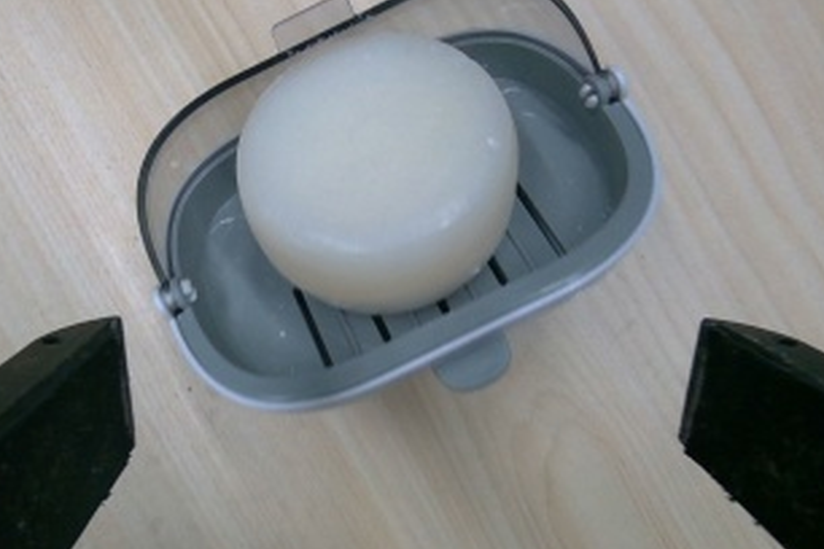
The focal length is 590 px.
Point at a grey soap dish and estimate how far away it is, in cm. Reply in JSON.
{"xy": [230, 313], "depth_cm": 17.3}
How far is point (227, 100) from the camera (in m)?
0.19
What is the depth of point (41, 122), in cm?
19.5
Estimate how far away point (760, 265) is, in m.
0.20
